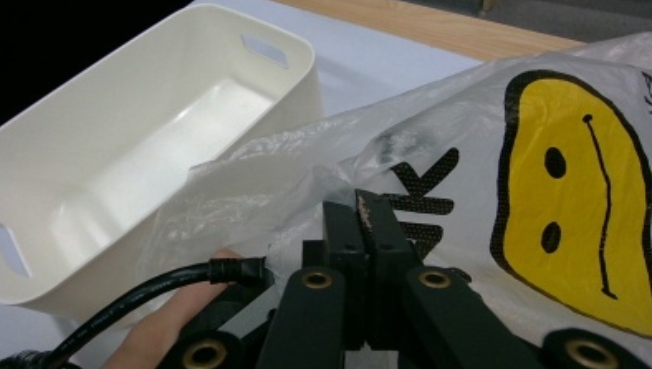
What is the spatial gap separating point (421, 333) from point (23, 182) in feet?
1.324

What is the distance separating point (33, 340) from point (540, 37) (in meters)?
0.572

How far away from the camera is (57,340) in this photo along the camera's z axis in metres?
0.282

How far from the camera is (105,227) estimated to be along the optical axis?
1.119 feet

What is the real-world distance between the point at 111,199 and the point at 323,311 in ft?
1.213

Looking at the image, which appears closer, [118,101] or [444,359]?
[444,359]

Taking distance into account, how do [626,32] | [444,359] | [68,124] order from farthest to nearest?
1. [626,32]
2. [68,124]
3. [444,359]

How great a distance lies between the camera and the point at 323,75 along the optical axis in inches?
15.98

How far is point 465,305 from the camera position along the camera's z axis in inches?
2.42

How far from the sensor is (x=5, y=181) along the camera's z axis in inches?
12.42

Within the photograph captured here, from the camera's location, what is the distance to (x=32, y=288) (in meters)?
0.241

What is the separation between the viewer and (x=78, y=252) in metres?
0.329

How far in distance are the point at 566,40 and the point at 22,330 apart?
0.595m

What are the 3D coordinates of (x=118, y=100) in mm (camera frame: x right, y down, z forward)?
(-213, -86, 362)

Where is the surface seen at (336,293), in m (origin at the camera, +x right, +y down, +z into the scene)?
(0.002, 0.020, 0.067)

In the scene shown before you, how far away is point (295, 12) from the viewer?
1.625 feet

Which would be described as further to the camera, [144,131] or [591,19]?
[591,19]

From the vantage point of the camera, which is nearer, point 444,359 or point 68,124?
point 444,359

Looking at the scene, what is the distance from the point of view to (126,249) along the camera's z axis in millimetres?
217

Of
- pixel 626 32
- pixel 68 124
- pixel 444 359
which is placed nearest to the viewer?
pixel 444 359

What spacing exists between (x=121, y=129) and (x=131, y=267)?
0.206 meters

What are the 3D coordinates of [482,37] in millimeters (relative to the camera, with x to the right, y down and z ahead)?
(181, -171, 421)
